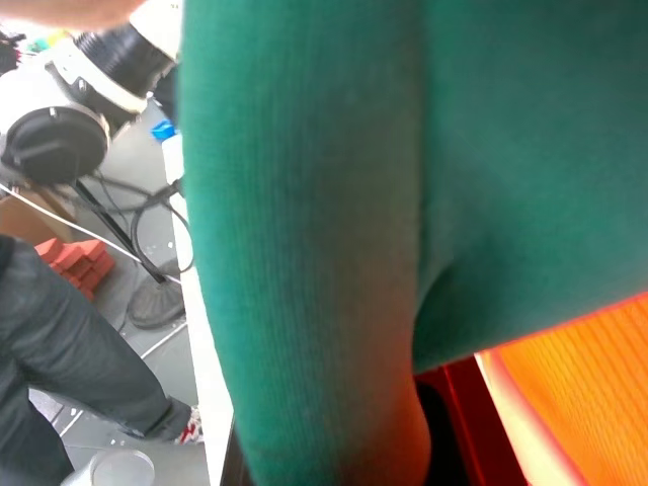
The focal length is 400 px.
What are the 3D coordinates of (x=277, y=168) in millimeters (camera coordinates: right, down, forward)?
(-5, -9, 51)

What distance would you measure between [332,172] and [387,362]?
1.20 inches

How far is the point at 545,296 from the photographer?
0.216ft

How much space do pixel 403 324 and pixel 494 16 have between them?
45 mm

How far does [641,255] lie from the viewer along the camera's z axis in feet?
0.200

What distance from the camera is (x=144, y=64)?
0.285 m

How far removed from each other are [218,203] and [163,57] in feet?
0.942

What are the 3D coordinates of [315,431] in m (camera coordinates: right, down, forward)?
(-0.001, 0.029, 0.060)

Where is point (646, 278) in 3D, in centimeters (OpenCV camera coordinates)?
(5.2, 0.6, 6.3)

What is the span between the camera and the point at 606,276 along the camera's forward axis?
0.208 feet

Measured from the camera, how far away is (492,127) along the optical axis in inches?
2.27

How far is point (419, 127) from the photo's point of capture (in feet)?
0.179

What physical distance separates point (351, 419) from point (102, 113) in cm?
30.4

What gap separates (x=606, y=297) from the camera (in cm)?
6.5

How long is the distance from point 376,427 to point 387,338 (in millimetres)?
15

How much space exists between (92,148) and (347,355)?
0.292 metres

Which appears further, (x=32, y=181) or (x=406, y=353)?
(x=32, y=181)

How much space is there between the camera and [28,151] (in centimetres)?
26.5

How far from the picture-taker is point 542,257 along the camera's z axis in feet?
0.207

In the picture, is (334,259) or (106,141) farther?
(106,141)
